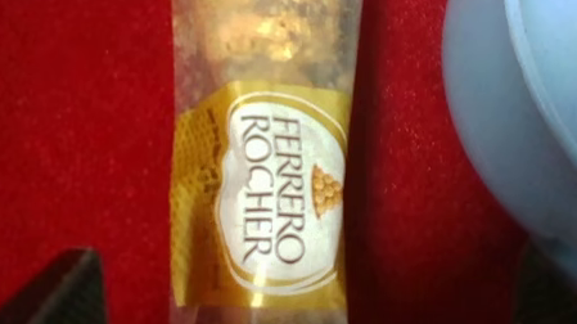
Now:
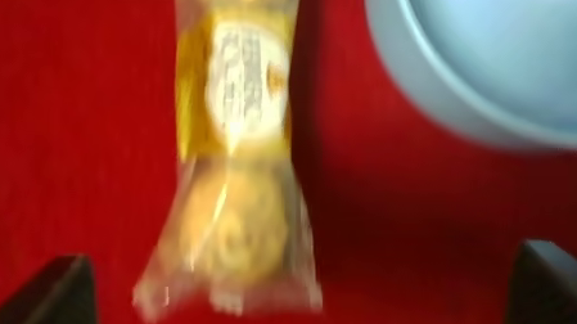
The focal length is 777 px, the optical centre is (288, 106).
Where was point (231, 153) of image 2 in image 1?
[256, 309]
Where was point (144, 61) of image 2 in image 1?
[125, 152]
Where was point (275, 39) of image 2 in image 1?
[323, 125]
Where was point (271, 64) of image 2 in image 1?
[318, 167]
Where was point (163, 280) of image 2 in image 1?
out of view
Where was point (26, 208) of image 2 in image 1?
out of view
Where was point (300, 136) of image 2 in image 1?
[351, 265]
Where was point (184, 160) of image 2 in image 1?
[180, 309]
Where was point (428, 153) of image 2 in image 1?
hidden
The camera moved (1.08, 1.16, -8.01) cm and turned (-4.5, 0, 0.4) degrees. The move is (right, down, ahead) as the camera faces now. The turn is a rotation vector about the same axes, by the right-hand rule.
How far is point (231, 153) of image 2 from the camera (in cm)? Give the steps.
Same point in image 1: (256, 309)
Lens distortion: small
Corrected for the turn = (256, 309) rotated by (4.5, 0, -0.4) degrees = (258, 245)
Disparity in y = 245 − 153 = 92 px
Pixels from centre = 245 − 106 = 139 px
Depth = (focal length × move down − pixels from centre × move ahead) ÷ disparity = (777 × 1.16 − 139 × (-8.01)) ÷ 92 = (901.32 − (-1113.39)) ÷ 92 = 2014.71 ÷ 92 = 21.9 cm
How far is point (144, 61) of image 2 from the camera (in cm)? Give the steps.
Same point in image 1: (125, 152)
Lens distortion: small
Corrected for the turn = (125, 152) rotated by (4.5, 0, -0.4) degrees = (125, 92)
Disparity in y = 92 − 61 = 31 px
Pixels from centre = 92 − 106 = -14 px
Depth = (focal length × move down − pixels from centre × move ahead) ÷ disparity = (777 × 1.16 − (-14) × (-8.01)) ÷ 31 = (901.32 − 112.14) ÷ 31 = 789.18 ÷ 31 = 25.5 cm
